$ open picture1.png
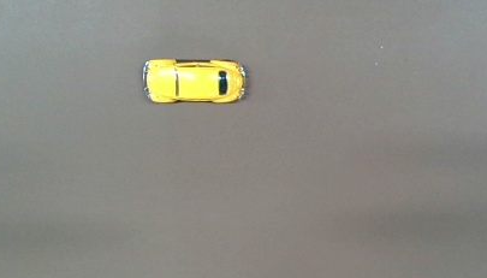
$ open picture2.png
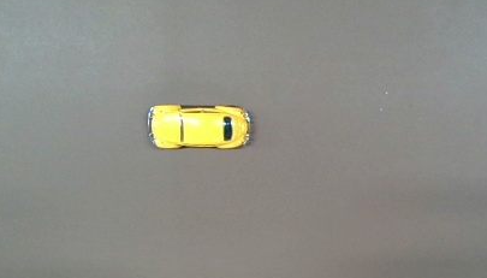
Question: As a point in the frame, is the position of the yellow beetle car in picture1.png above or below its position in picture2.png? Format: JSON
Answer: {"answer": "above"}

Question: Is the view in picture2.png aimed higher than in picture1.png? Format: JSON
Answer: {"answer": "yes"}

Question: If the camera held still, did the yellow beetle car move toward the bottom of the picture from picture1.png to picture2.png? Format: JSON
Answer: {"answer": "yes"}

